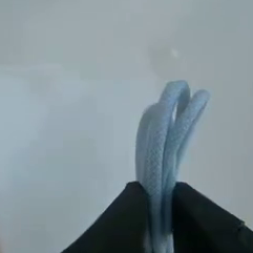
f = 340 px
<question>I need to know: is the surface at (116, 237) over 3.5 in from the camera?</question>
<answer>No</answer>
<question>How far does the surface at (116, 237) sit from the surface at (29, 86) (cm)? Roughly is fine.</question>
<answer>12</answer>
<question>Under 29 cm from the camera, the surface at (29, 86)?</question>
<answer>Yes</answer>
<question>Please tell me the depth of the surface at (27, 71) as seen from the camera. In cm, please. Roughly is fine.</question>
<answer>17</answer>
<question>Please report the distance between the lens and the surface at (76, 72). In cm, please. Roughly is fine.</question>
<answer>19</answer>
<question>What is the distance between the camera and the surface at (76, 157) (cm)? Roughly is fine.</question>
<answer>18</answer>
